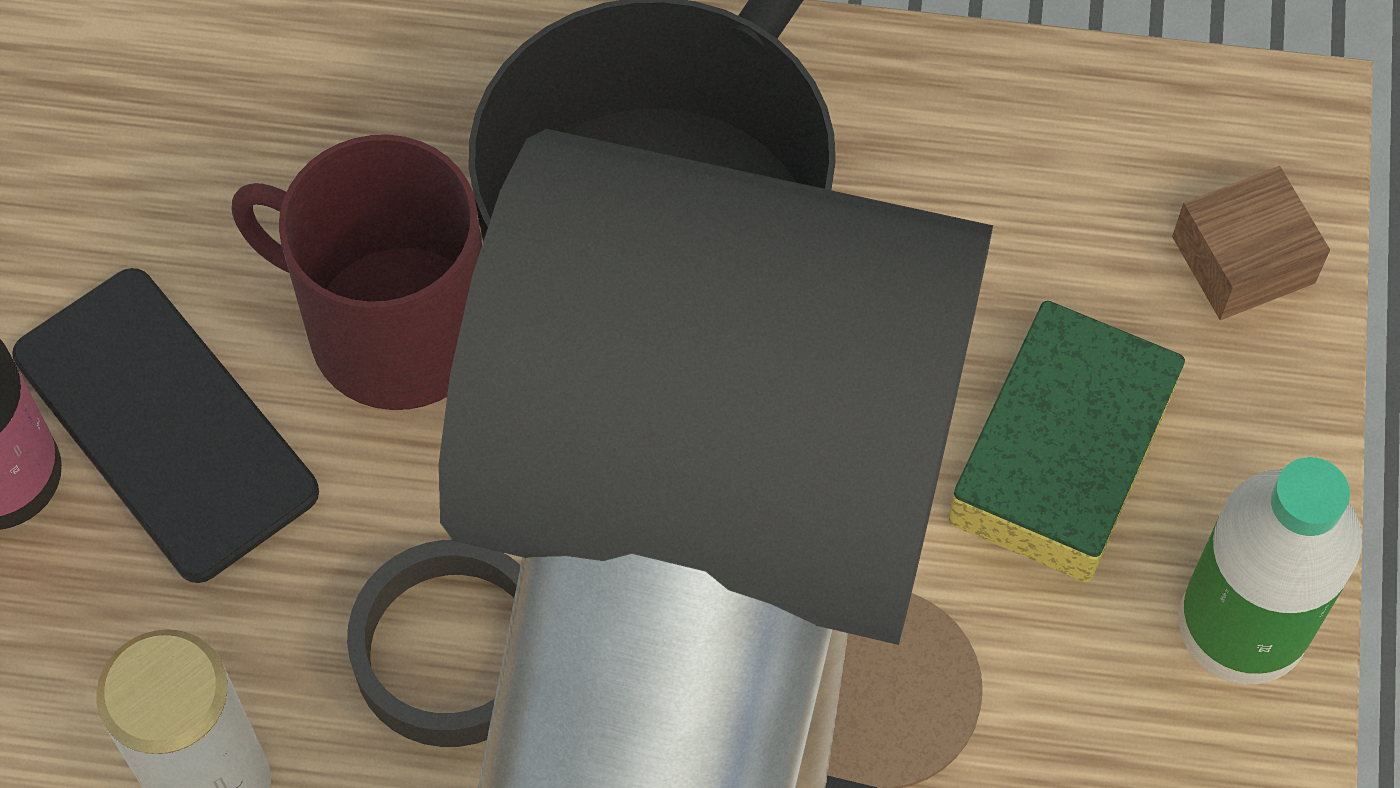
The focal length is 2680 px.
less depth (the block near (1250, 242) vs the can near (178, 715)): The can.
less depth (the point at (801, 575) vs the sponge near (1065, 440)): The point at (801, 575).
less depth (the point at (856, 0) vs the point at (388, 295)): The point at (388, 295).
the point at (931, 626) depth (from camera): 4.0 feet.
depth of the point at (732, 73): 4.3 feet.
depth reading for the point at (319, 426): 4.2 feet.
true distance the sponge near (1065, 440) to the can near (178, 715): 1.4 feet.
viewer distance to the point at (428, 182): 4.1 feet.
